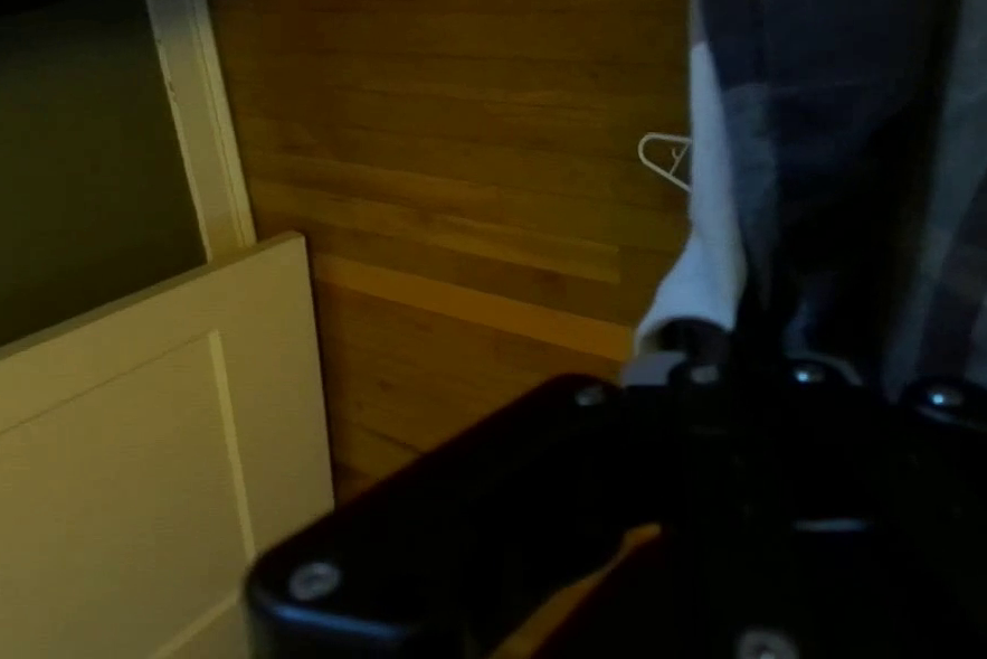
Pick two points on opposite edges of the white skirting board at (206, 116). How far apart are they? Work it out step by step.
Actual size ≈ 10.5 cm
Endpoints: (176, 124), (229, 111)
Size in the image = √((229 − 176)² + (124 − 111)²) = 55 px
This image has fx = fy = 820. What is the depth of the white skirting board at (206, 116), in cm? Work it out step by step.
Distance = focal length × actual size / size in the image = 820 × 10.5 / 55 = 156.5 cm
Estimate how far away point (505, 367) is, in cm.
148.9
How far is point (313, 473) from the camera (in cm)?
195.3
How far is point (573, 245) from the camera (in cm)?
127.2
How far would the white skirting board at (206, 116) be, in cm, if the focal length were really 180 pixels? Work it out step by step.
Distance = focal length × actual size / size in the image = 180 × 10.5 / 55 = 34.4 cm
